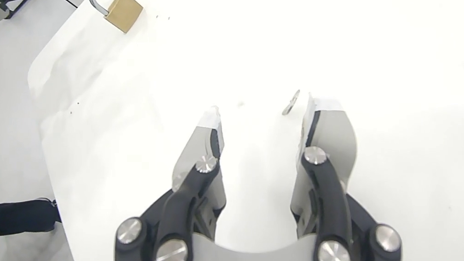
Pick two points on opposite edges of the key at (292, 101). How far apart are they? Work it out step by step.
Actual size ≈ 2.4 cm
Endpoints: (284, 115), (300, 90)
Apparent size = √((300 - 284)² + (115 - 90)²) = 30 px
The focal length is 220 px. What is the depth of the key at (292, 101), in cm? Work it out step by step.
Distance = focal length × actual size / apparent size = 220 × 2.4 / 30 = 17.6 cm
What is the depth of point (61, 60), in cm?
34.9
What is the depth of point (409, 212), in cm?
12.7
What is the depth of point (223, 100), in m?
0.20
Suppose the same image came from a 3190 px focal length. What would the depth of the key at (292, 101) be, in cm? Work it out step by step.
Distance = focal length × actual size / apparent size = 3190 × 2.4 / 30 = 255.2 cm
